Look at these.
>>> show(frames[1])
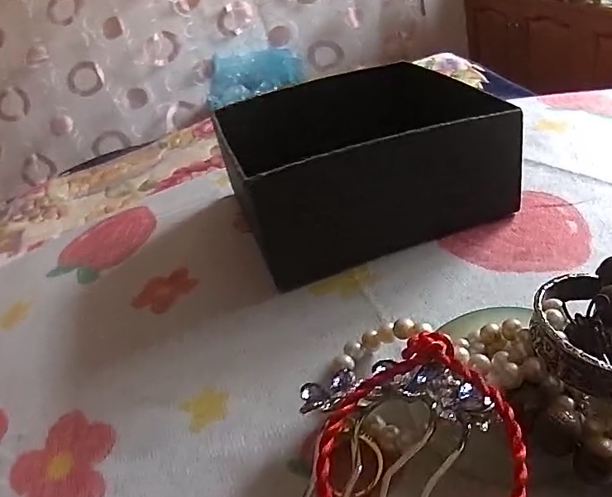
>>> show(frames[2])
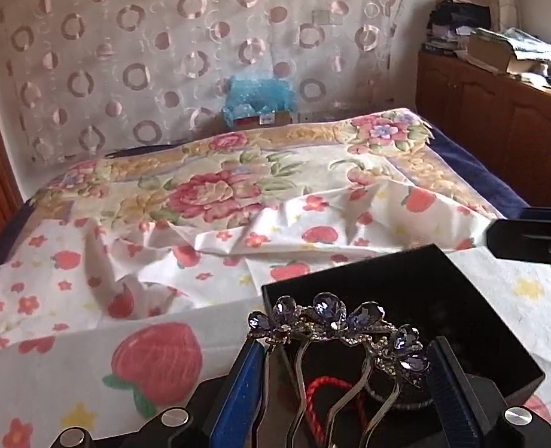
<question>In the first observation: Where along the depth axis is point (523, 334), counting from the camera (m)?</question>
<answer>Point (523, 334) lies at roughly 0.153 m from the camera.</answer>
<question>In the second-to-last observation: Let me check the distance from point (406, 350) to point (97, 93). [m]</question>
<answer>Point (97, 93) lies at a distance from point (406, 350) of about 2.054 m.</answer>
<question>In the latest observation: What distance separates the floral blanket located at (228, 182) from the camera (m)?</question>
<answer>Measured from the camera, the floral blanket located at (228, 182) is 1.081 m away.</answer>
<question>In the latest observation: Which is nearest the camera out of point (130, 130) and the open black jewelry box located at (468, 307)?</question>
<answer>Looking at point (130, 130) and the open black jewelry box located at (468, 307), what sits nearer the lens is the open black jewelry box located at (468, 307).</answer>
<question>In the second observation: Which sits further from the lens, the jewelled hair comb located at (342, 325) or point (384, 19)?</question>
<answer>In terms of distance to the camera, between point (384, 19) and the jewelled hair comb located at (342, 325) the larger belongs to point (384, 19).</answer>
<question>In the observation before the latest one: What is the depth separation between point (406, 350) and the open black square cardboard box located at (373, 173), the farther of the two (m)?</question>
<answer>With point (406, 350) set to zero depth, the open black square cardboard box located at (373, 173) sits at 0.067 m.</answer>
